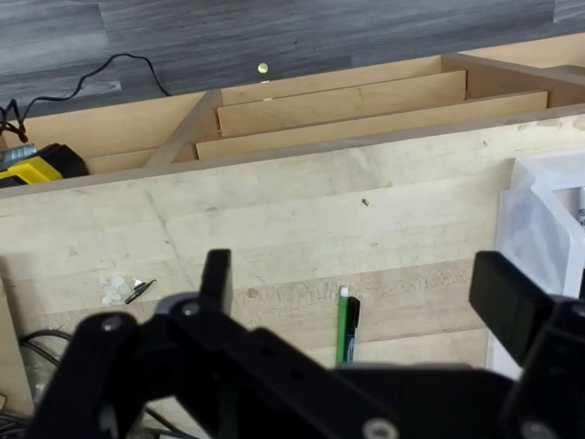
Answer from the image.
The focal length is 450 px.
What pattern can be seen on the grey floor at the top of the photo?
The floor has a streaky wood-grain plank pattern.
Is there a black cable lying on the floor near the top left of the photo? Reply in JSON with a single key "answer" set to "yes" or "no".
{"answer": "yes"}
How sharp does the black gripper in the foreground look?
Slightly blurry
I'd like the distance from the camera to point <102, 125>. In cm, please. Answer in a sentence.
The z-distance from the camera to point <102, 125> is 119.4 cm.
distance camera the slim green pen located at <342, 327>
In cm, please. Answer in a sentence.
The picture puts the slim green pen located at <342, 327> at a depth of 49.6 cm.
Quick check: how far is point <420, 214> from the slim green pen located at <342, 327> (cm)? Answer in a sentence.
Measured point to point, point <420, 214> and the slim green pen located at <342, 327> are 14.9 cm apart.
